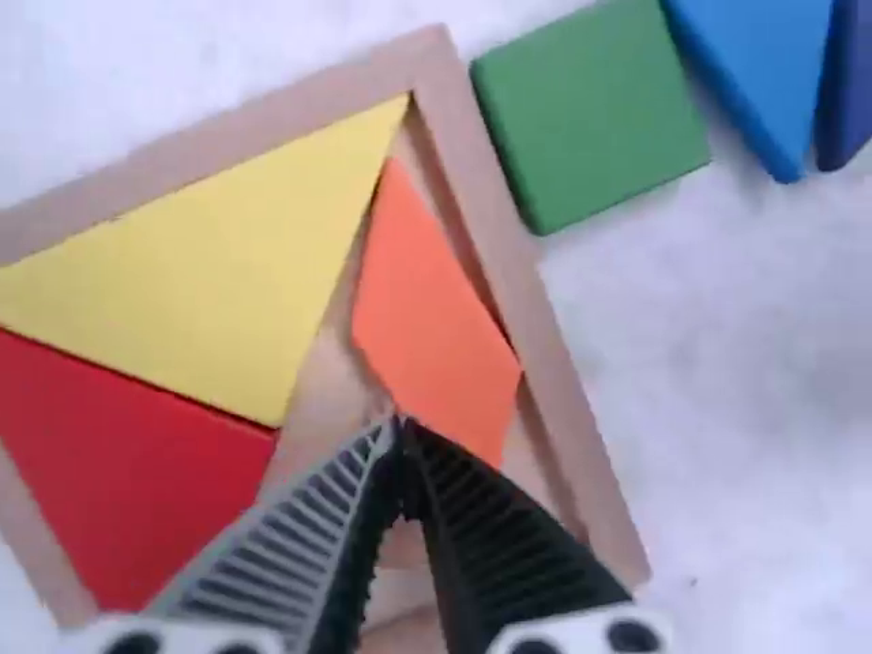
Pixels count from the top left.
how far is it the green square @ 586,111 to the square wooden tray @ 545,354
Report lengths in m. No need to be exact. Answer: about 0.05 m
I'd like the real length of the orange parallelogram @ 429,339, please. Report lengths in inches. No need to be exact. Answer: about 2 in
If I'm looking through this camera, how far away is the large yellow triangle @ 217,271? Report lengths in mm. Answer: about 113 mm
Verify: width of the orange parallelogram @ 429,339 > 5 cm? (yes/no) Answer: no
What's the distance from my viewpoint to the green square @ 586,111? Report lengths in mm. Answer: about 109 mm
